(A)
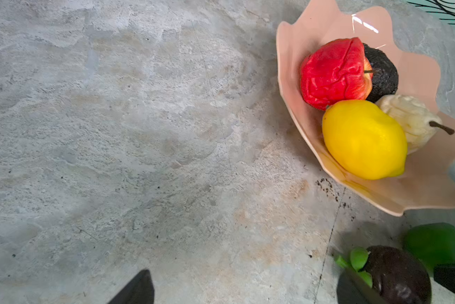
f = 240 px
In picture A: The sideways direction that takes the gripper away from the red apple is left.
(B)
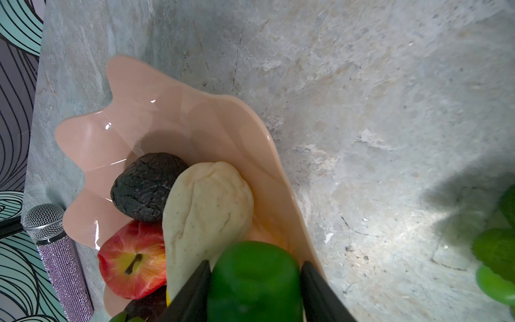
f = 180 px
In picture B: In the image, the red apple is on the left.
